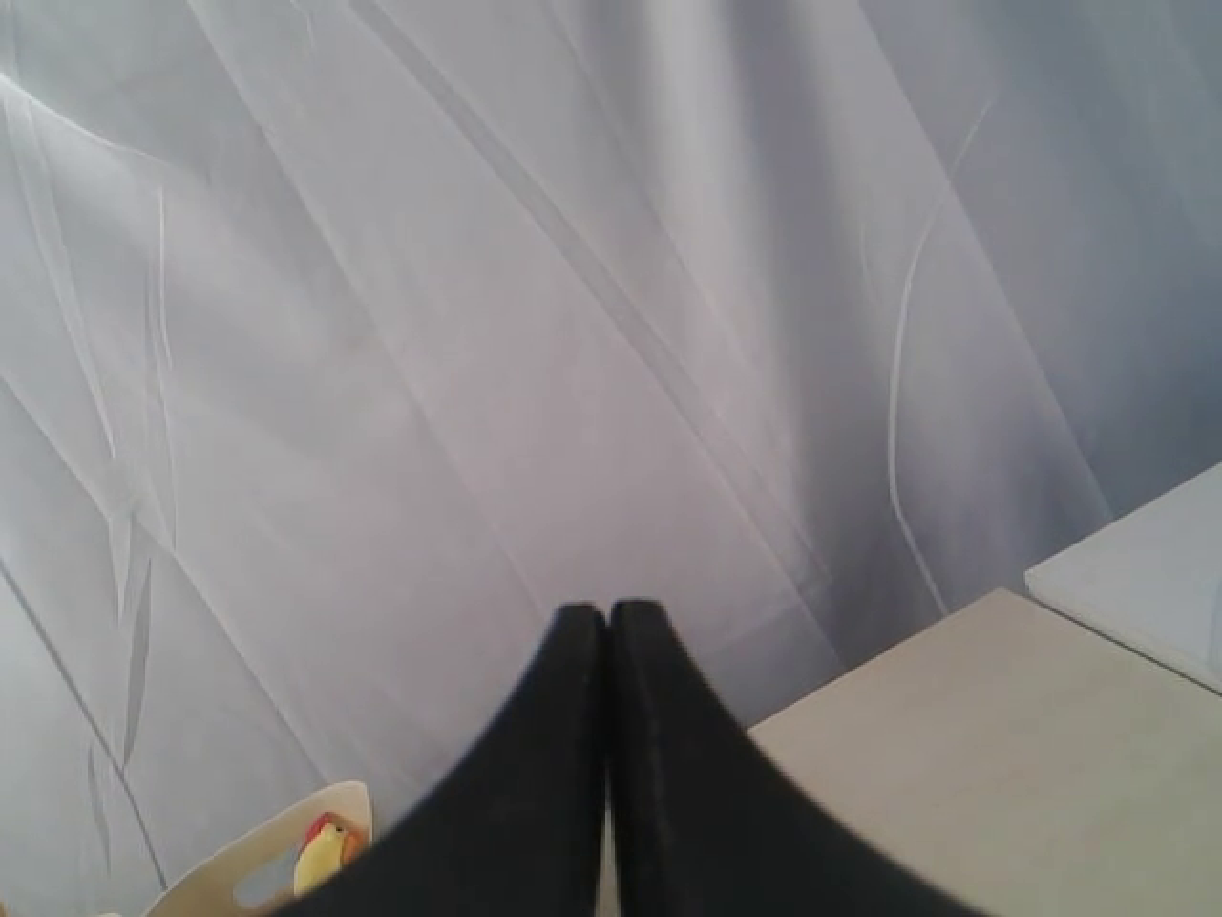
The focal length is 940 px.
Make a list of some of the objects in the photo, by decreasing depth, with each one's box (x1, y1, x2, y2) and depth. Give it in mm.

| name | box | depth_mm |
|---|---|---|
| white plastic curtain | [0, 0, 1222, 917] | 827 |
| beige tray | [145, 781, 372, 917] | 700 |
| yellow and red toy | [292, 812, 367, 896] | 691 |

